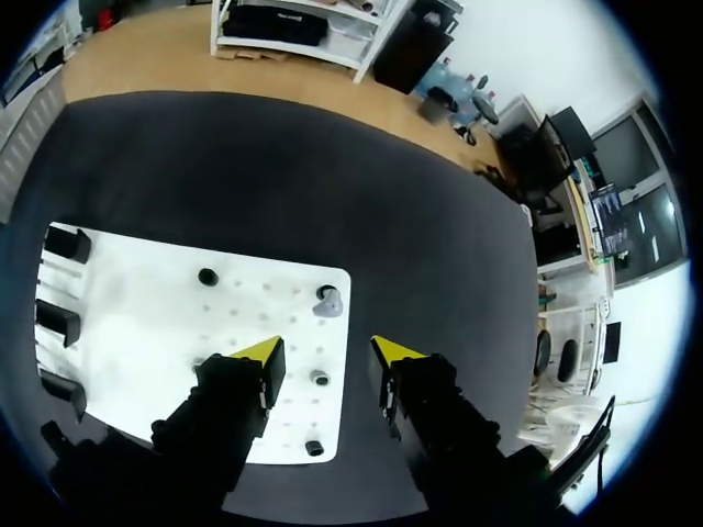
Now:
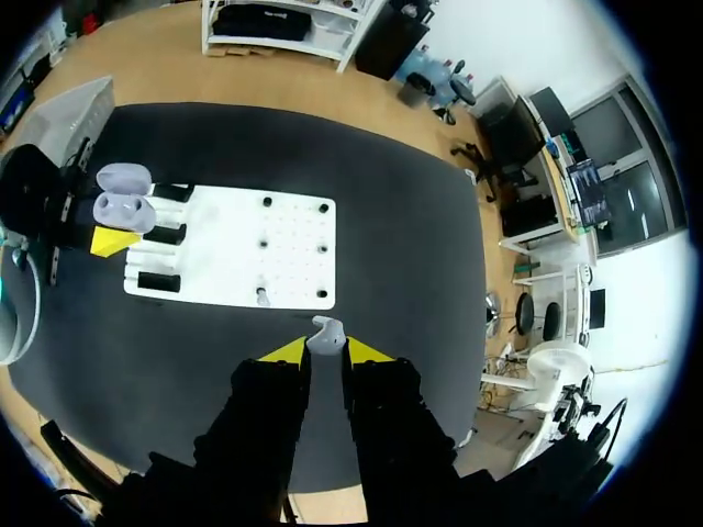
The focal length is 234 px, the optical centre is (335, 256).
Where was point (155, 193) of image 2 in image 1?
[45, 243]
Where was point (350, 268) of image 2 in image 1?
[370, 396]
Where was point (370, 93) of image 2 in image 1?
[389, 106]
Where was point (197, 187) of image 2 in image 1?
[102, 236]
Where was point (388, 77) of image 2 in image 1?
[407, 90]
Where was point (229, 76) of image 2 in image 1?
[235, 79]
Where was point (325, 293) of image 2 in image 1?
[320, 448]
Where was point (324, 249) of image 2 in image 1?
[323, 376]
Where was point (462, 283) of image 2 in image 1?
[515, 372]
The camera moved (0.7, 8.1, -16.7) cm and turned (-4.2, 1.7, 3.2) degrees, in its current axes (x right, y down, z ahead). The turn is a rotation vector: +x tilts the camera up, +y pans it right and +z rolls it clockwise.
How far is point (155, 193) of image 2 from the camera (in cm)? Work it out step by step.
In image 1: (45, 243)
Lens distortion: too large to triangulate
Estimated depth ≈ 23.0 cm
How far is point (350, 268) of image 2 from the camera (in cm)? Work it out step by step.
In image 1: (370, 396)
Lens distortion: too large to triangulate
Estimated depth ≈ 33.7 cm
